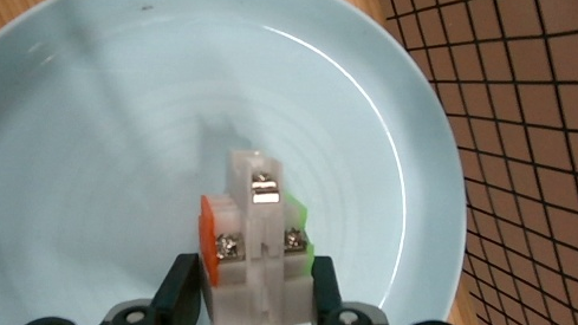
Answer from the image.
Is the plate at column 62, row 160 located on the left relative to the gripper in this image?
yes
